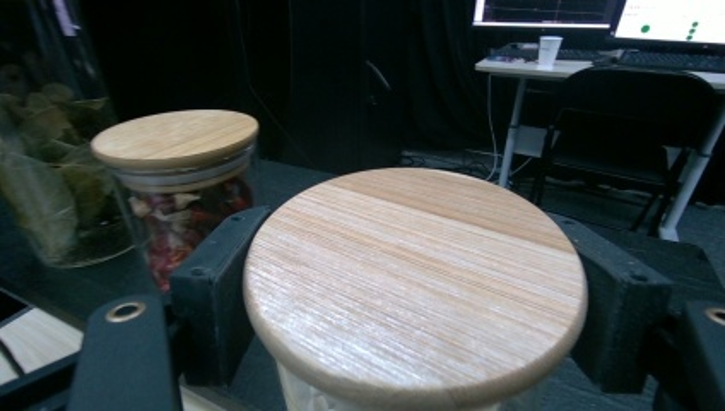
Along the optical axis, pixel <592, 153> is offset behind the red jar located at <175, 161> by 134.6 centimeters.
Between pixel <518, 166> and the lid located at <414, 274>, the one lying at greater depth is pixel <518, 166>.
When pixel <630, 93> and pixel <636, 362> are compared by distance to the camera, the closer is pixel <636, 362>.
